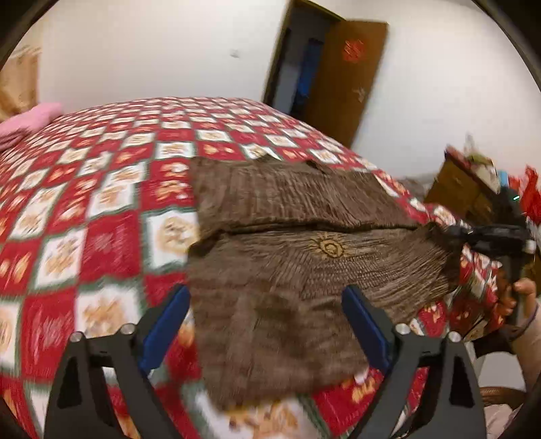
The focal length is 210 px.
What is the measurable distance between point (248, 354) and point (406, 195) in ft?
1.697

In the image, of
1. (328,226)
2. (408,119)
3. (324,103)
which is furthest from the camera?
(324,103)

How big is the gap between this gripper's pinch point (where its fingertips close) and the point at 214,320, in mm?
50

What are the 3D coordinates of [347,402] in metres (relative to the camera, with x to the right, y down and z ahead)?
(0.064, 0.131, 0.111)

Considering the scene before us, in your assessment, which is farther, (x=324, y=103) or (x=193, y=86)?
(x=324, y=103)

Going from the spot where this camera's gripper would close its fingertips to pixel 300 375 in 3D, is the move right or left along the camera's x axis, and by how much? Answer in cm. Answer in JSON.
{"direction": "right", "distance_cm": 2.6}

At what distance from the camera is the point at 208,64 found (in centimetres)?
158.7

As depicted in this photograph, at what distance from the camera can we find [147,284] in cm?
14.9

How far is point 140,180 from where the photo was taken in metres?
0.255

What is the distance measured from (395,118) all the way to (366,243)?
221.9cm

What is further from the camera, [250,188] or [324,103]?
[324,103]

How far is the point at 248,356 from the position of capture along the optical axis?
0.128 meters

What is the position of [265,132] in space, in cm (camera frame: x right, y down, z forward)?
(0.1, -27.7, 53.6)

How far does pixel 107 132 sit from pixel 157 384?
1.988 ft

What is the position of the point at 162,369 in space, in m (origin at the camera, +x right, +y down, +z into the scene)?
(-0.070, 0.094, 0.106)

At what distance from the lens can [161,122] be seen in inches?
19.19

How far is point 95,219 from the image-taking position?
18.5cm

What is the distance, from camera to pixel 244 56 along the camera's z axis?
167.1 cm

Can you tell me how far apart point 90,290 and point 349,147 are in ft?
8.736

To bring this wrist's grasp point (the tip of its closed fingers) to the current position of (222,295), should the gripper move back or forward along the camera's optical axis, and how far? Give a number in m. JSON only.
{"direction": "forward", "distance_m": 0.028}

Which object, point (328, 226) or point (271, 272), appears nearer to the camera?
point (271, 272)

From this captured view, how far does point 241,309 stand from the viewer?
6.06 inches

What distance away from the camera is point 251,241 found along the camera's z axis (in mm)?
208

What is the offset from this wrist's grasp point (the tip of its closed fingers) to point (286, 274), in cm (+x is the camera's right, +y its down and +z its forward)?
(2.0, 0.4, 5.6)

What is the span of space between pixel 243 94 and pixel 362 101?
139.0 cm

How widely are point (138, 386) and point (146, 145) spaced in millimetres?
432

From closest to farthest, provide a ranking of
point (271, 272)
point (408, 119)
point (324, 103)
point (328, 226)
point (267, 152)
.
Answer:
point (271, 272)
point (328, 226)
point (267, 152)
point (408, 119)
point (324, 103)
